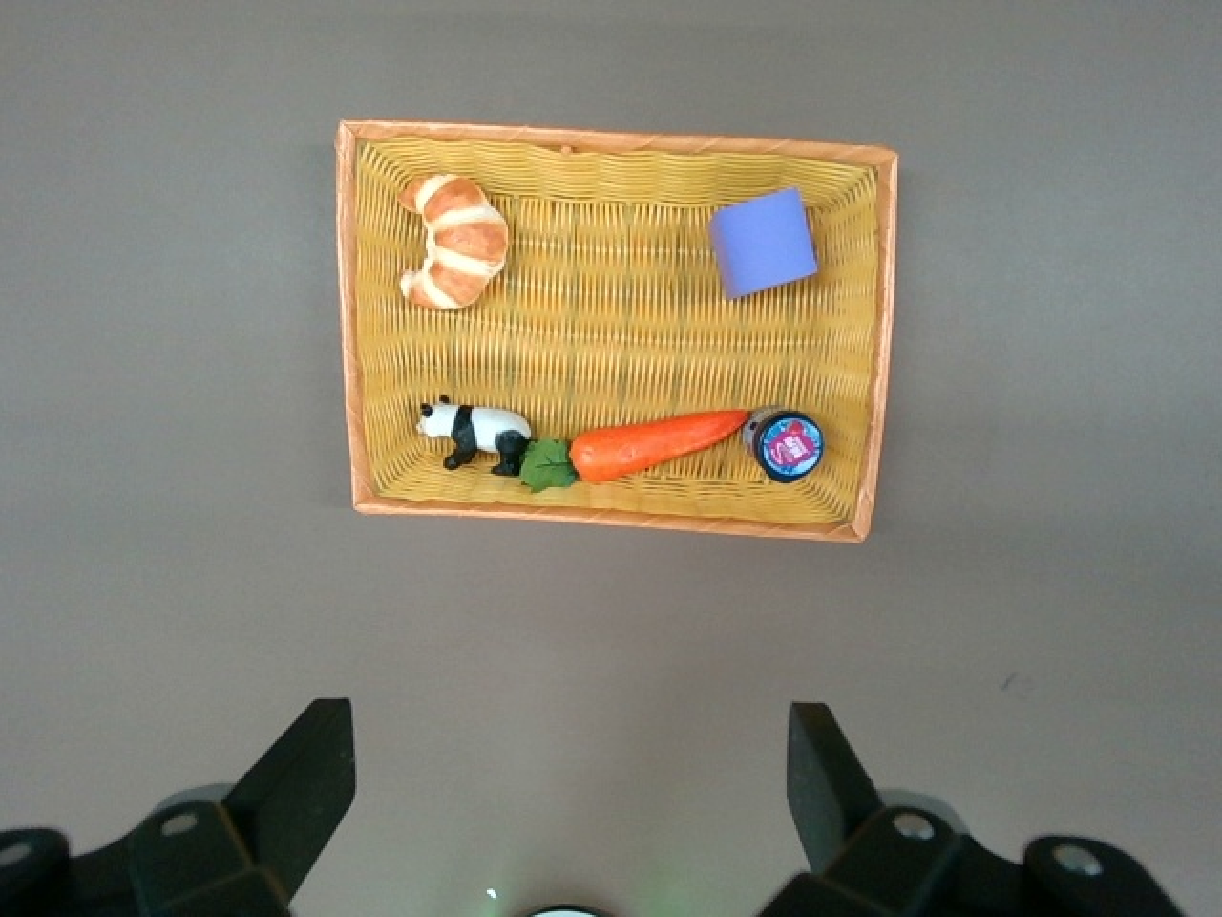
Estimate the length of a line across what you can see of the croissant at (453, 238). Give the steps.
True size ~ 9.5 cm
Edge pixels: (452, 176), (455, 308)
Apparent size = sqrt((455 - 452)**2 + (308 - 176)**2) = 132 px
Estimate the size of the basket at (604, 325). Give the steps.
True size ~ 39.5 cm
Edge pixels: (343, 317), (889, 344)
Apparent size = sqrt((889 - 343)**2 + (344 - 317)**2) = 547 px
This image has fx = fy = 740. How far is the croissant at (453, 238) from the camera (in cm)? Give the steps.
Depth = focal length * true size / apparent size = 740 * 9.5 / 132 = 53.3 cm
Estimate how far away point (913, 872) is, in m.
0.094
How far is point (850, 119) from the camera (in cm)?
56.7
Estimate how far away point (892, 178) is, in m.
0.511
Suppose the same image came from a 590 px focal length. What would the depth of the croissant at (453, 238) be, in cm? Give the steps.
Depth = focal length * true size / apparent size = 590 * 9.5 / 132 = 42.5 cm
